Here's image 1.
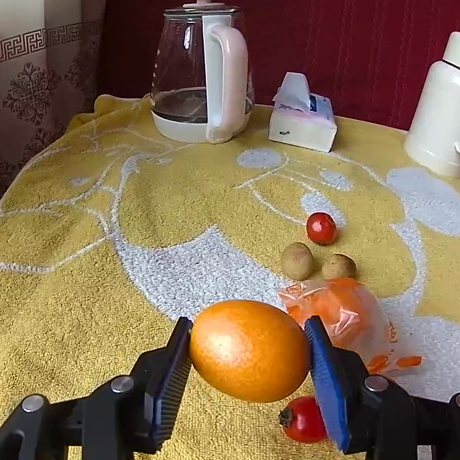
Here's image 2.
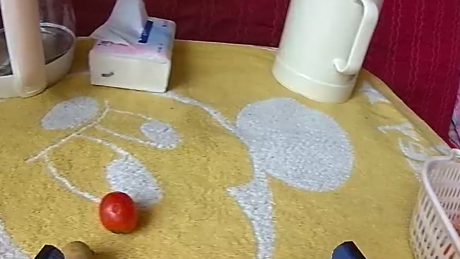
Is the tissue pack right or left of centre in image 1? right
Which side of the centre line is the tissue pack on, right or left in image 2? left
